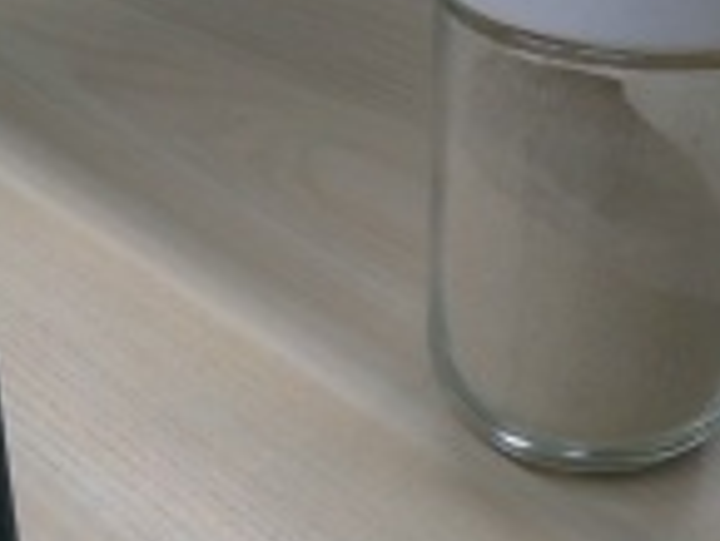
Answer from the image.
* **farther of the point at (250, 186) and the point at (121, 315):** point at (250, 186)
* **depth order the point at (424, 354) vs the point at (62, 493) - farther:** point at (424, 354)
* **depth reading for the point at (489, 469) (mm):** 203
